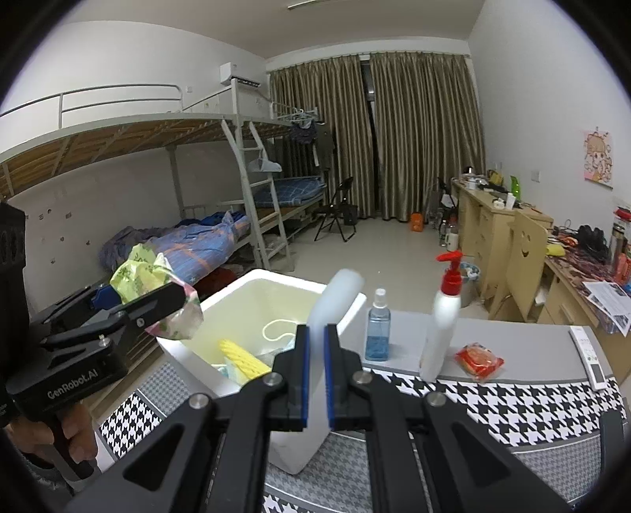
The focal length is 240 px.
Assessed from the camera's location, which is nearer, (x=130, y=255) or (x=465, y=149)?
(x=130, y=255)

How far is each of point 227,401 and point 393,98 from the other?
3.862m

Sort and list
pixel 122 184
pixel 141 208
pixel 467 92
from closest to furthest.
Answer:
pixel 122 184, pixel 141 208, pixel 467 92

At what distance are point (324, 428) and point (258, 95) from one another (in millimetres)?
4316

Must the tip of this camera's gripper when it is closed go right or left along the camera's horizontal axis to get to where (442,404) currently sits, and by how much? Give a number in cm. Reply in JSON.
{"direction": "right", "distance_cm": 3.9}

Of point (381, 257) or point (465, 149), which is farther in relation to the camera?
point (465, 149)

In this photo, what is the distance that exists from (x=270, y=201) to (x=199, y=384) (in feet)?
9.967

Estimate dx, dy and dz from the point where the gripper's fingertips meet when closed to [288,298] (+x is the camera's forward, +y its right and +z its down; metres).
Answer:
(0.180, -0.036, 0.002)

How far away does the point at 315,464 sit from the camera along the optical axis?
22.1 cm

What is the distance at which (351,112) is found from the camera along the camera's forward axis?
3084 millimetres

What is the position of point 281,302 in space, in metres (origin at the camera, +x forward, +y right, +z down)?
(0.319, -0.045, 0.045)

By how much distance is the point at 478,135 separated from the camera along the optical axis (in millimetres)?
2496

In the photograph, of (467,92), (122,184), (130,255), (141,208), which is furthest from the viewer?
(467,92)

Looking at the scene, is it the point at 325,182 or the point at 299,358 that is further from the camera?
the point at 325,182

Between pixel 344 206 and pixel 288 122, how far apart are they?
1.345m

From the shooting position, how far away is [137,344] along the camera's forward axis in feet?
4.258

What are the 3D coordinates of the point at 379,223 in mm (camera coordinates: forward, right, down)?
(3505, 951, -684)

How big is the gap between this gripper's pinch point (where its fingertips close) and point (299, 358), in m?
0.040

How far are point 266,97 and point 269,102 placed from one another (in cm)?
12.5

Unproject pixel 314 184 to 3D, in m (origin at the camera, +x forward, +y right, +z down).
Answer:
(3.434, -0.012, -1.240)

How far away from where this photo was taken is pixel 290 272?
2.320 m

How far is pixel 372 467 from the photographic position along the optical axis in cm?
4.7

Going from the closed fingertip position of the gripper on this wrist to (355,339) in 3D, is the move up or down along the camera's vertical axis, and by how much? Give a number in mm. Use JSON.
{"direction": "down", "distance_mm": 41}

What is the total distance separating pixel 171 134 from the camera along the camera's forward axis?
157.4cm

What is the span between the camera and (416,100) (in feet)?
8.760

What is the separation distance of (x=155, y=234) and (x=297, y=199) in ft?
6.106

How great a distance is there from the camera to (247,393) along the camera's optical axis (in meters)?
0.070
